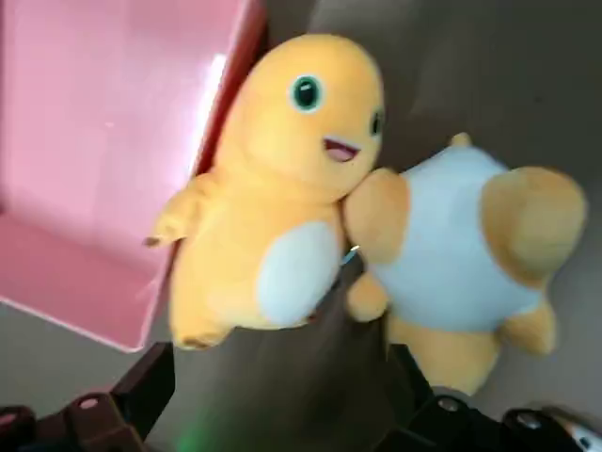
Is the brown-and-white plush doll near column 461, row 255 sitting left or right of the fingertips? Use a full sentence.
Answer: Horizontally, the brown-and-white plush doll near column 461, row 255 is offset from the gripper to the right.
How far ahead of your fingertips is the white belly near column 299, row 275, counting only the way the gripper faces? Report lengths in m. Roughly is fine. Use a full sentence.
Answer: Counting only the direction the gripper points, the white belly near column 299, row 275 is ahead of the jaw tips by 0.11 m.
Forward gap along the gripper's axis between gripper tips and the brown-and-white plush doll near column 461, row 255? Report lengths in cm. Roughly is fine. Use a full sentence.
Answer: The brown-and-white plush doll near column 461, row 255 lies ahead of the gripper tips, along the gripper axis, by 10 cm.
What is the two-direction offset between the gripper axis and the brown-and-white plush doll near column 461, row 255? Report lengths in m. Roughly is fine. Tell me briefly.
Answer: Move the gripper 0.11 m right and 0.02 m up.
